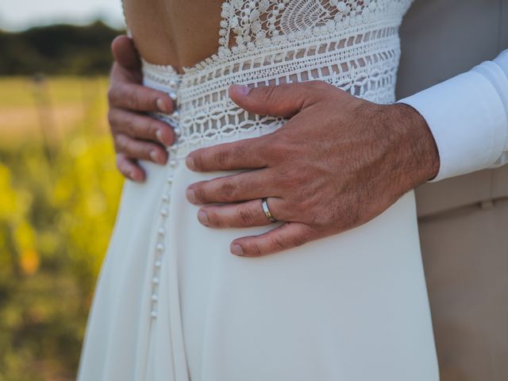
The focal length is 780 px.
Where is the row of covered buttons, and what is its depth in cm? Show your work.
Pixel: (164, 213)
Edges: (153, 317), (174, 84)
Size in the image = √((174 − 153)² + (317 − 84)²) = 234 px
Physical size ≈ 19.0 cm
Distance = focal length × physical size / size in the image = 780 × 19.0 / 234 = 63.3 cm
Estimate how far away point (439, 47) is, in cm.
63.2
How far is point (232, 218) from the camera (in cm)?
57.5
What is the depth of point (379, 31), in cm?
58.9
